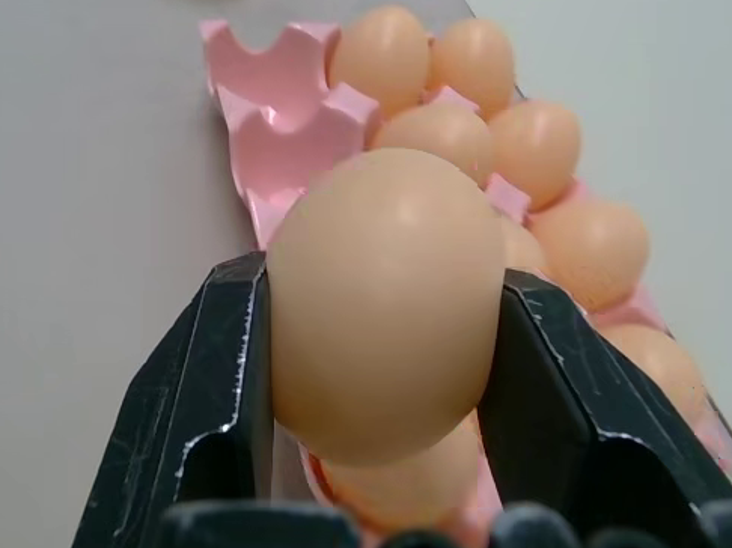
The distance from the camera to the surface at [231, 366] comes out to 0.067 meters.
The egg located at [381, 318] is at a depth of 0.079 meters.
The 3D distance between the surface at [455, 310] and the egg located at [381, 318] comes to 0.010 meters.
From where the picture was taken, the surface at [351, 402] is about 0.081 meters away.
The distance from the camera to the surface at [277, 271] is 0.087 meters.
